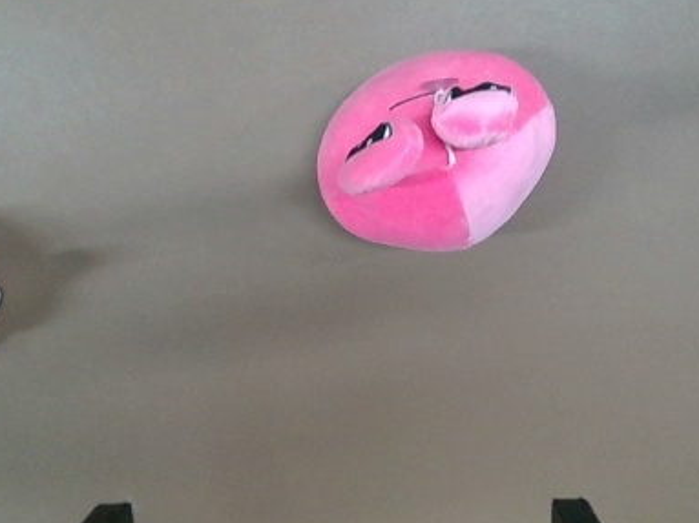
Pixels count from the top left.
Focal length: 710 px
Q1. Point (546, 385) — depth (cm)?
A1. approximately 66.7 cm

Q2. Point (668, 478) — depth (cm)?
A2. approximately 67.5 cm

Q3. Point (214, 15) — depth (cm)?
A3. approximately 61.9 cm

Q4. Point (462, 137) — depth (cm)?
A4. approximately 43.8 cm

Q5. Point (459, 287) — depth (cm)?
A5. approximately 65.4 cm

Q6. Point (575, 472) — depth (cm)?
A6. approximately 68.8 cm

